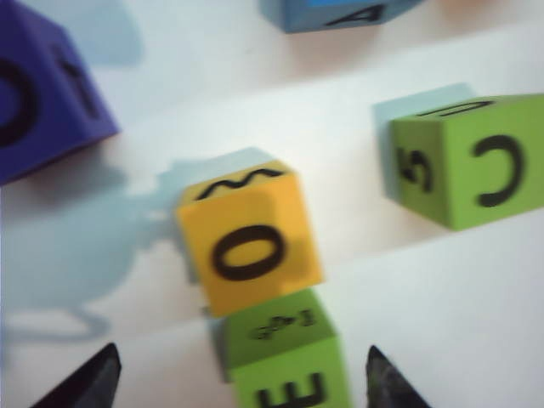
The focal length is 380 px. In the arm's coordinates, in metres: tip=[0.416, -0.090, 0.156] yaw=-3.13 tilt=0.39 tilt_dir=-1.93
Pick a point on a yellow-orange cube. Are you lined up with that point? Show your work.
Yellow-orange cube: at (250, 243)
Spot straight below the gripper: (233, 274)
Gap right in the picture ≈ 0.006 m
Gap up in the picture ≈ 0.013 m
Picture right, in the arm's axes = (cos(yaw), sin(yaw)) = (cos(-3.13), sin(-3.13)) = (-1.000, -0.012)
Picture up, in the arm's axes = (-sin(yaw), cos(yaw)) = (0.012, -1.000)
Move = gap right * picture right + gap up * picture up = 0.006 * (-1.000, -0.012) + 0.013 * (0.012, -1.000) = (-0.006, -0.013) m
New position = tip + move = (0.416, -0.090) + (-0.006, -0.013) = (0.410, -0.103) m
Distance to move = sqrt((-0.006)^2 + (-0.013)^2) = 0.014 m
Lined up (within 0.02 m)? 0.014 < 0.02, so yes
